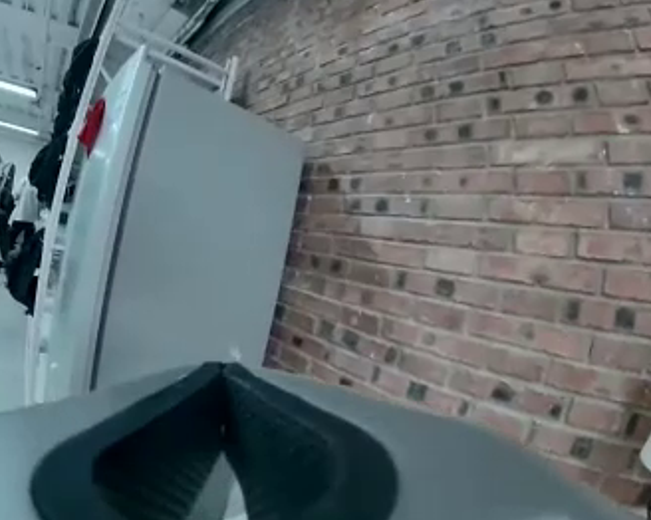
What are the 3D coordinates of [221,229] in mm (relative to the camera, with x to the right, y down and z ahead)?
(-247, -72, 683)

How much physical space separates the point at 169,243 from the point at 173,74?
38.2 cm

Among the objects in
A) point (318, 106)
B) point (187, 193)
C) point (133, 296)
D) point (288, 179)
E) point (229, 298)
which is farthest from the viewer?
point (318, 106)

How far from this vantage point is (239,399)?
10.2cm

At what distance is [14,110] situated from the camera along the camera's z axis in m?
2.38

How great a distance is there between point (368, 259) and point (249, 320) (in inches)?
14.23

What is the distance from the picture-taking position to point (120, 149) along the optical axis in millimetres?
448

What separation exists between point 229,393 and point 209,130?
653 millimetres

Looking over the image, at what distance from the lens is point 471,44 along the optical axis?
2.169ft

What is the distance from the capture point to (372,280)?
0.80 metres

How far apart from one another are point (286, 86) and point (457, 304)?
0.97 meters

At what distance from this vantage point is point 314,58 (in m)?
0.99

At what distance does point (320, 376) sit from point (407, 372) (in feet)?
0.82

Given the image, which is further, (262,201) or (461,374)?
(262,201)

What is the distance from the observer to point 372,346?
779mm

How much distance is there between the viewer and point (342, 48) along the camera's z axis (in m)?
0.91

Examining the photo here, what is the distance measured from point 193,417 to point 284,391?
32mm

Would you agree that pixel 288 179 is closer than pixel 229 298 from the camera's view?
No

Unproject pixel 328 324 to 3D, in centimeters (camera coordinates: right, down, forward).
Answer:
(1.1, 18.1, 86.3)

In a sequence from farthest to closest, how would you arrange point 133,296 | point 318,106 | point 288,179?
point 318,106 > point 288,179 > point 133,296

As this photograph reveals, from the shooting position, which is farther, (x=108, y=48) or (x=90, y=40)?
(x=108, y=48)

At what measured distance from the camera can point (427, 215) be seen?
0.73m

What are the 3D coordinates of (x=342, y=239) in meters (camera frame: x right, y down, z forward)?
(0.048, -0.058, 0.865)
